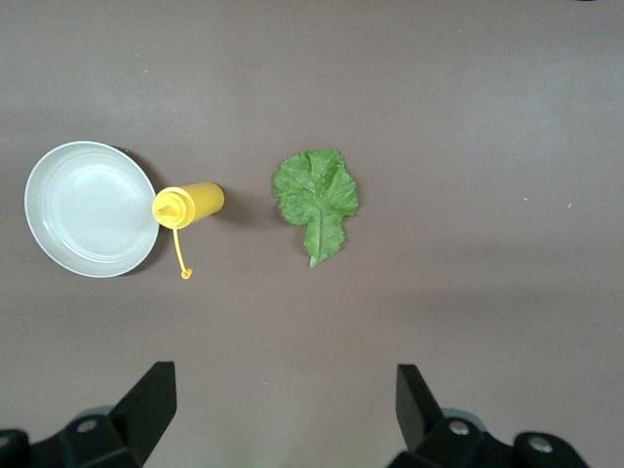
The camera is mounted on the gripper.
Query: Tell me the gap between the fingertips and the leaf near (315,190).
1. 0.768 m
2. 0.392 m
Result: 2.
